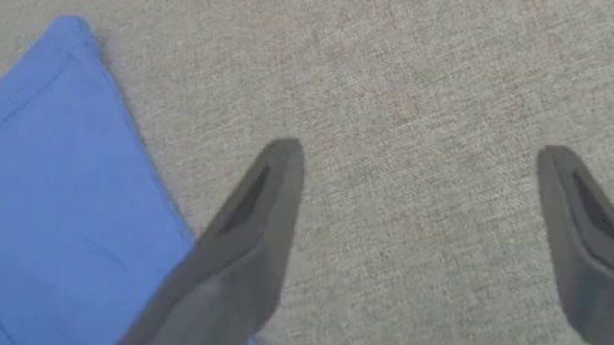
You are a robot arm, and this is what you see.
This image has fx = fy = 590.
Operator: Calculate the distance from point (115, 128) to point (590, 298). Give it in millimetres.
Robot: 166 millimetres
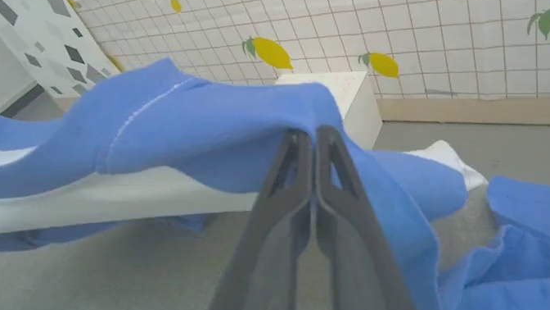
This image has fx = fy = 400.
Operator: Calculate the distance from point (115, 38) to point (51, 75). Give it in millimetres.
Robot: 484 millimetres
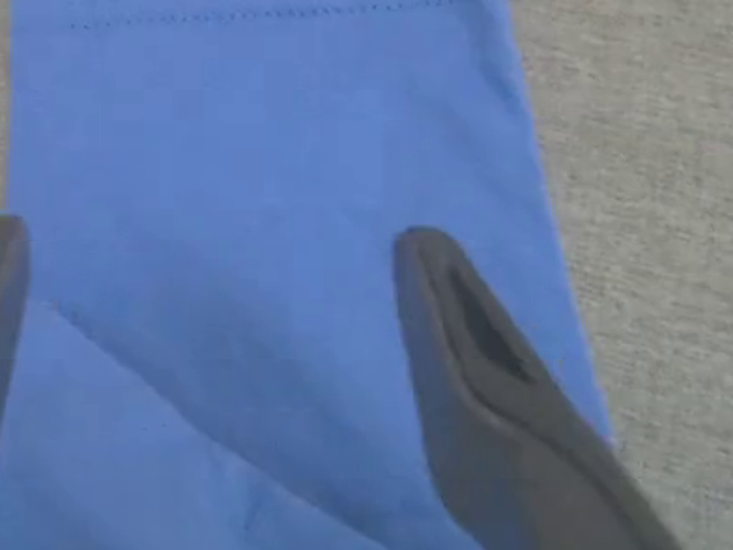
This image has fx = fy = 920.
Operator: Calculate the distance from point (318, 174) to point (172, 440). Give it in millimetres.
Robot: 57 millimetres
